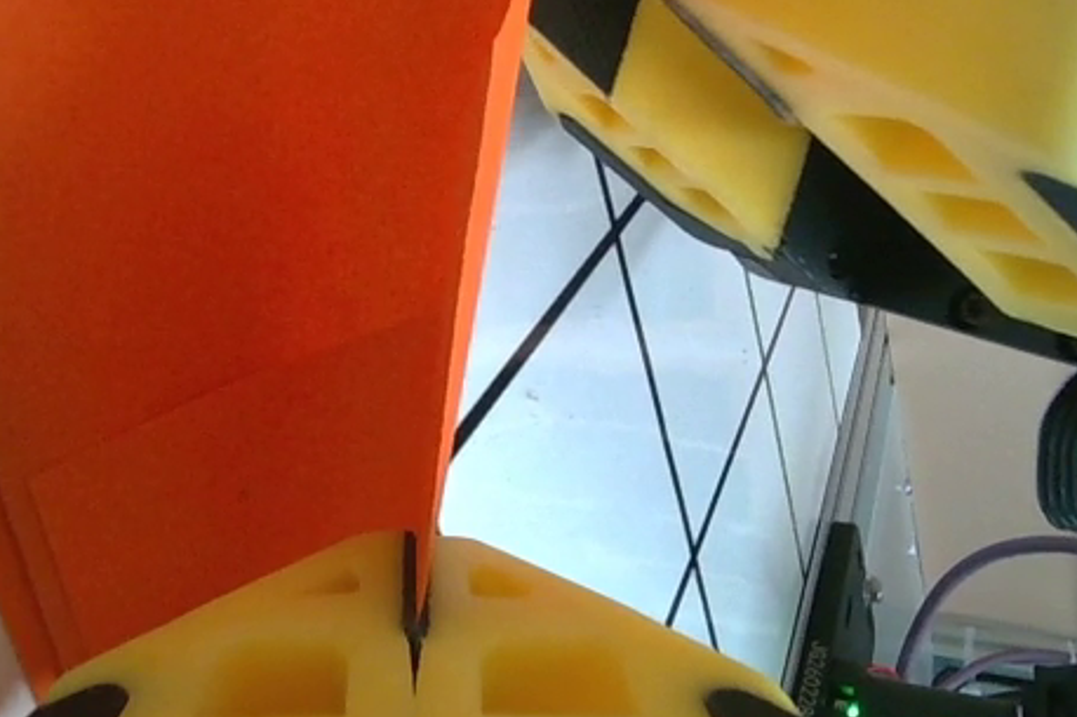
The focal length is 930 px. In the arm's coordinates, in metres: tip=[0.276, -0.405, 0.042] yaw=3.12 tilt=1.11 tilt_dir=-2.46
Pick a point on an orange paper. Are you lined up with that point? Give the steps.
Orange paper: at (196, 29)
Spot straight below the gripper: (226, 558)
Error right in the picture ≈ -0.012 m
Error up in the picture ≈ 0.061 m
Picture right, in the arm's axes = (cos(yaw), sin(yaw)) = (cos(3.12), sin(3.12)) = (-1.000, 0.022)
Picture up, in the arm's axes = (-sin(yaw), cos(yaw)) = (-0.022, -1.000)
Move = error right × picture right + error up × picture up = -0.012 × (-1.000, 0.022) + 0.061 × (-0.022, -1.000) = (0.011, -0.061) m
Target = tip + move = (0.276, -0.405) + (0.011, -0.061) = (0.287, -0.466) m
Length of the move = √(0.011² + (-0.061)²) = 0.062 m
Lined up (within 0.02 m)? 0.062 ≥ 0.02, so no
